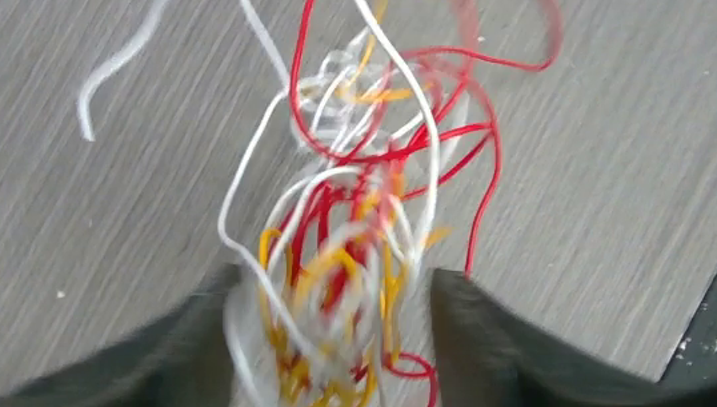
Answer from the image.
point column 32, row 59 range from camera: 10.7 inches
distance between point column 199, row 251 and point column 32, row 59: 4.7 inches
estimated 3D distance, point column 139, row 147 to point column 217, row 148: 1.5 inches
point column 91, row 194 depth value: 10.8 inches
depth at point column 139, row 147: 10.9 inches
